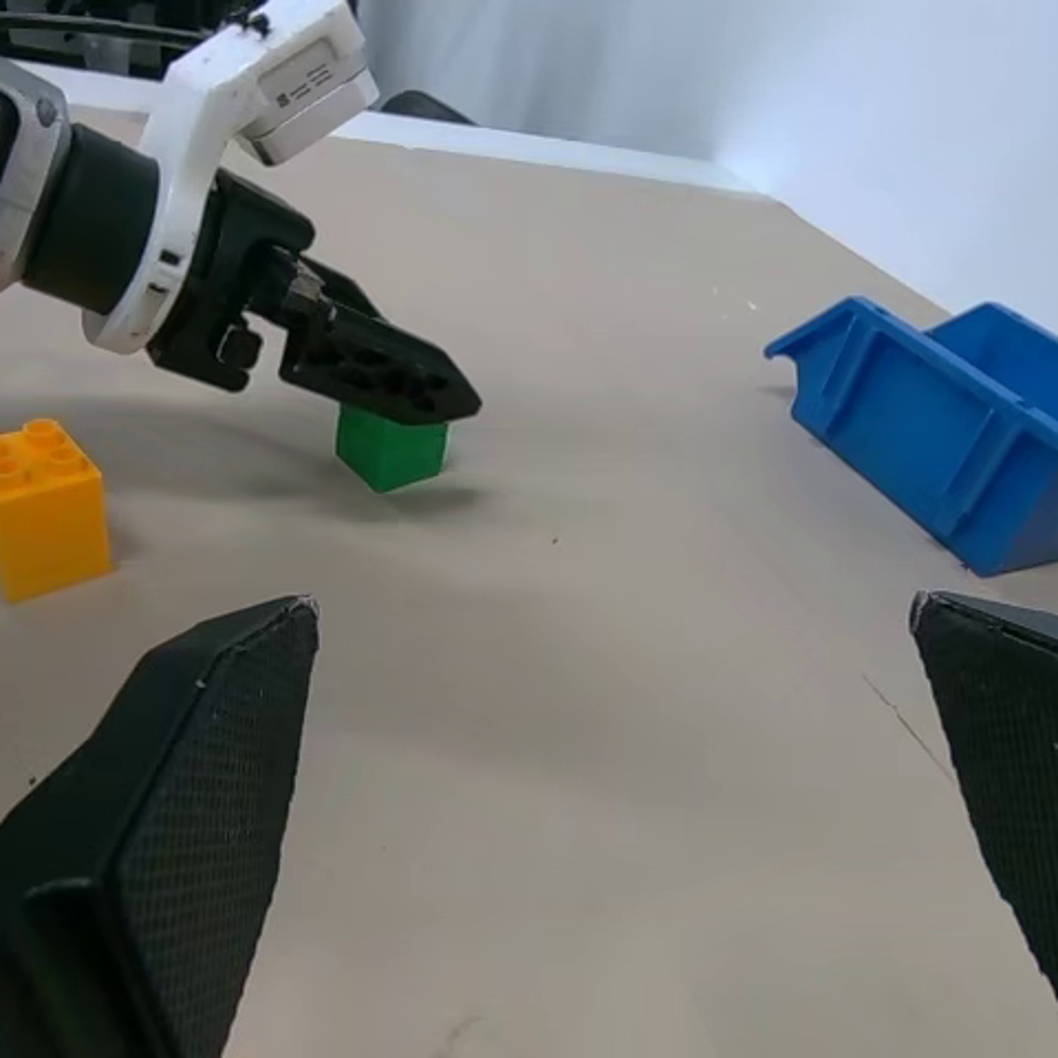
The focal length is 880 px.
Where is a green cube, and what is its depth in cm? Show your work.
Position in the image: (391, 452)
Edges: (338, 444), (442, 463)
Span in pixels = sqrt((442 - 338)^2 + (463 - 444)^2) = 106 px
Physical span ≈ 4.1 cm
Distance from the camera = focal length * physical span / span in pixels = 880 * 4.1 / 106 = 34.0 cm
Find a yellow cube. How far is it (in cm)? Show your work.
Position in the image: (27, 486)
Edges: (15, 432), (53, 589)
Span in pixels = sqrt((53 - 15)^2 + (589 - 432)^2) = 162 px
Physical span ≈ 4.7 cm
Distance from the camera = focal length * physical span / span in pixels = 880 * 4.7 / 162 = 25.5 cm
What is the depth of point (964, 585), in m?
0.398
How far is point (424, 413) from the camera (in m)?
0.319
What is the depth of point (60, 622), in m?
0.256
